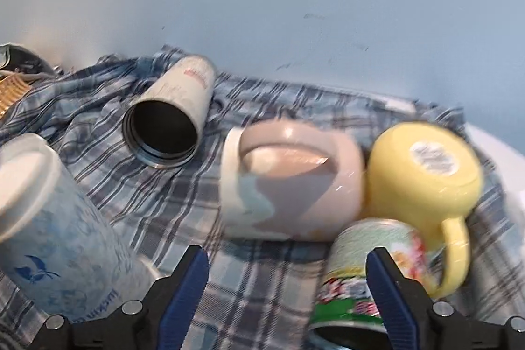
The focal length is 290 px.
Seen from the camera, does reaching the green printed cup from its right put the hand between the steel tumbler and the green printed cup?

no

If the wrist camera rolled 180 degrees about its lens axis, on which side of the yellow mug near (423, 173) would the steel tumbler appear, right or left?

right

With depth measured from the camera, does `depth(the green printed cup) < depth(the steel tumbler)` hold?

yes

Sweeping your gaze up the frame from its lower edge, which would you notice first, the green printed cup or the steel tumbler?

the green printed cup

Using the usual image convention with the origin at the top-left corner, which has a greater row index: the pink mug near (290, 182) or the steel tumbler?

the pink mug

If I pad the canvas so the yellow mug near (423, 173) ends up centred, which side needs the extra padding, right or left?

right

